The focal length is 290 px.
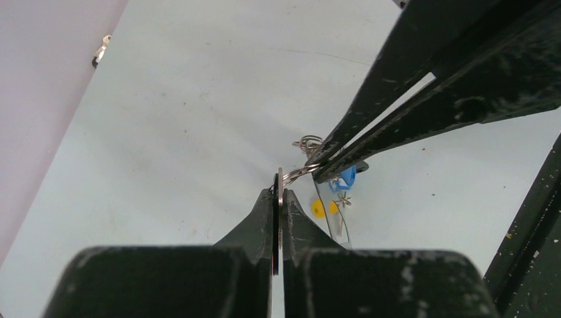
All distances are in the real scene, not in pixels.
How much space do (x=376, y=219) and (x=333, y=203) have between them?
0.053m

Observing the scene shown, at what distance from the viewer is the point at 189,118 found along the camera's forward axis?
456mm

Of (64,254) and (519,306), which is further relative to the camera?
(64,254)

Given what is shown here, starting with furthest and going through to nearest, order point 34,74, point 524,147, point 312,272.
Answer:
point 34,74 > point 524,147 > point 312,272

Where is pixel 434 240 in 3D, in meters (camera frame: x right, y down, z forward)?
(0.167, 0.088, 0.308)

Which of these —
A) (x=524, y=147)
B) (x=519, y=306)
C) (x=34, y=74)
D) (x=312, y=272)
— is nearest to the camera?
(x=312, y=272)

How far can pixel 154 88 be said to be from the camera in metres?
0.496

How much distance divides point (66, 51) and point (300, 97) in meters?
0.452

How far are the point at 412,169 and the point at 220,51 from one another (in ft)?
1.088

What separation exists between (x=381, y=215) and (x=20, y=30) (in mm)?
610

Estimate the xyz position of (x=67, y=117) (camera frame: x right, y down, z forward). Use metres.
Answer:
(-0.423, -0.082, 0.567)

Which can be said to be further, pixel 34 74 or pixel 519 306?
pixel 34 74

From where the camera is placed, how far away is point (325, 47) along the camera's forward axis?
0.390 metres

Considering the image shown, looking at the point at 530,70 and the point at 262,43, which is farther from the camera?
the point at 262,43

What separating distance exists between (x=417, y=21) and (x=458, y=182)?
28.0 centimetres

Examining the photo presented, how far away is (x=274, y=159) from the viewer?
391mm

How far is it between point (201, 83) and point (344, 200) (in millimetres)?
289

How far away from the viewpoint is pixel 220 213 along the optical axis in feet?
1.343

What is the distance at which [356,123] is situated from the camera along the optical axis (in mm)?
115

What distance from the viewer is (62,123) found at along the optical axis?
22.22 inches

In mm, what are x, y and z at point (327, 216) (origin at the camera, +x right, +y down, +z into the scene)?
(58, 70, 351)

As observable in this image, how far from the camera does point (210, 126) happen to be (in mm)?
439

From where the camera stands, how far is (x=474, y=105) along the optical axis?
0.279ft
